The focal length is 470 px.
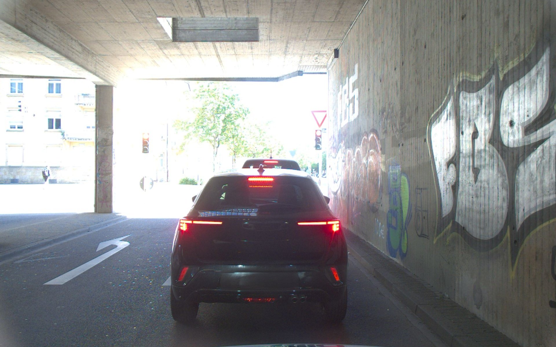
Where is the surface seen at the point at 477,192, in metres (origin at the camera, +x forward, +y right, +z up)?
(4.97, 2.07, -0.22)

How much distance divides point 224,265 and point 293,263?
619 millimetres

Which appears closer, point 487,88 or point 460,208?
point 487,88

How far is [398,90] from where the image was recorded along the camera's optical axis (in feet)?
25.0

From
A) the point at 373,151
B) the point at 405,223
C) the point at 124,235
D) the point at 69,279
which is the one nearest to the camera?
the point at 69,279

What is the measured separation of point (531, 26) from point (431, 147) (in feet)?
7.86

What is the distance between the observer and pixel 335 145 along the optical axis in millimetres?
14416

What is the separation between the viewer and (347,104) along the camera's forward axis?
12164 millimetres

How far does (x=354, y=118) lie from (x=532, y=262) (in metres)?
7.84

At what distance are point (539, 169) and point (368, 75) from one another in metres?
6.39

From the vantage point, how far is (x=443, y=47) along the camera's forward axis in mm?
5791

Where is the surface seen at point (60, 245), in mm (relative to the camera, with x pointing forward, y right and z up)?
(9357, -4450, -1425)

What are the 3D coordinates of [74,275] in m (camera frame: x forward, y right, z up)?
(6.71, -2.99, -1.44)

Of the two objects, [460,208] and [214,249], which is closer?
[214,249]

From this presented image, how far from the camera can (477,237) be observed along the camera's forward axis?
15.9ft

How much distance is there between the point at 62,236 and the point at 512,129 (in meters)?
9.17

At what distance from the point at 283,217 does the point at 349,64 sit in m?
8.53

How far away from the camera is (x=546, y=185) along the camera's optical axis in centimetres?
371

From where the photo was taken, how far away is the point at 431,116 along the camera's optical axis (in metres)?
6.22

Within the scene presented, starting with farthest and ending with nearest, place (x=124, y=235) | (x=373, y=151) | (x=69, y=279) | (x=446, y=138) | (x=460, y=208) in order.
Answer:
(x=124, y=235) → (x=373, y=151) → (x=69, y=279) → (x=446, y=138) → (x=460, y=208)

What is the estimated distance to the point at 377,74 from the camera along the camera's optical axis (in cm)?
910

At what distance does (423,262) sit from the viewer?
21.3ft
